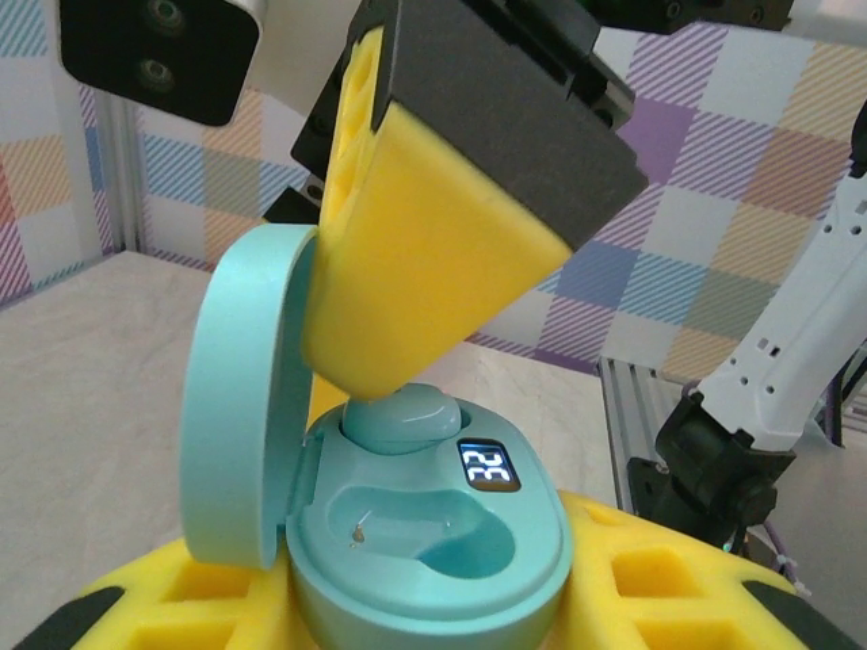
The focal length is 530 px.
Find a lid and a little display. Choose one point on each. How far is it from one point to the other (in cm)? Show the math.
Lid: at (248, 375), depth ≈ 5.3 cm
Little display: at (489, 470), depth ≈ 7.8 cm
Difference across the image ≈ 3.1 cm
Depth difference = 7.8 - 5.3 = 2.5 cm
Distance = sqrt(difference across the image^2 + depth difference^2) = sqrt(3.1^2 + 2.5^2) = 4.0 cm
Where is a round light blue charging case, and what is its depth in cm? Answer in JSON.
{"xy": [413, 507], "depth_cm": 7.2}
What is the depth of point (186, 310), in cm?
67.4
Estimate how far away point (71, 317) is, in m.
0.62
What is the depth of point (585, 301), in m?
0.73
